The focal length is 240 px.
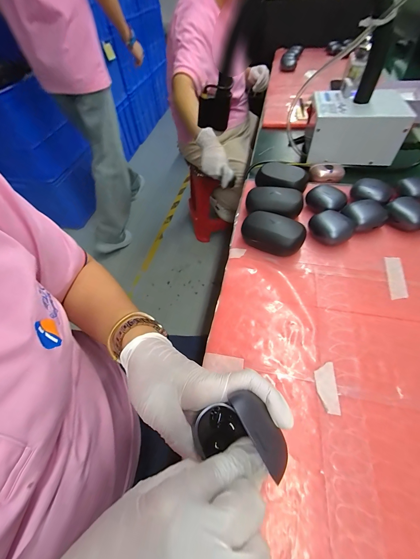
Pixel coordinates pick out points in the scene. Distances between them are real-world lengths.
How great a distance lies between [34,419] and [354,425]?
0.858 ft

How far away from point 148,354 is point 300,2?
1404mm

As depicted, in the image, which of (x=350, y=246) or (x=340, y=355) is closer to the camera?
(x=340, y=355)

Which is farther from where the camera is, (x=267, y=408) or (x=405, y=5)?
(x=405, y=5)

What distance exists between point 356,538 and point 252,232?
305mm

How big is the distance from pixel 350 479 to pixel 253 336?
5.46 inches

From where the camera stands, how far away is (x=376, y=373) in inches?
9.29

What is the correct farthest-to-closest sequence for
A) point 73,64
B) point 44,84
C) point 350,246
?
point 44,84, point 73,64, point 350,246

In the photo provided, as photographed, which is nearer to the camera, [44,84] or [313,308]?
[313,308]

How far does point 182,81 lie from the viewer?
72.3 cm

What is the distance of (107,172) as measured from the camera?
44.01 inches

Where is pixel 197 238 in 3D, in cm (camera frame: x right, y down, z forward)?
(-7.4, -24.2, 139.5)

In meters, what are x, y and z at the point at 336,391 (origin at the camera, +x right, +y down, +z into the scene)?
(0.121, 0.108, 0.229)

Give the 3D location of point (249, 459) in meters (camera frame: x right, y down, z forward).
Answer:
(0.027, 0.121, 0.160)

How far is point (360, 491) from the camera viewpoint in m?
0.18

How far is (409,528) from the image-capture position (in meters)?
0.17

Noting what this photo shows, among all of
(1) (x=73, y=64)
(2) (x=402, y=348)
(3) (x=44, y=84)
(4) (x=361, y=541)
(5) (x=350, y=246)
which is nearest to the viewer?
(4) (x=361, y=541)

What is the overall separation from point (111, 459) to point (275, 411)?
0.20 m

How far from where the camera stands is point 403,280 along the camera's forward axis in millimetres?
297

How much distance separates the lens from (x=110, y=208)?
1.22m

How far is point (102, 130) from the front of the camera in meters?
1.06

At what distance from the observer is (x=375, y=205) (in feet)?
1.12
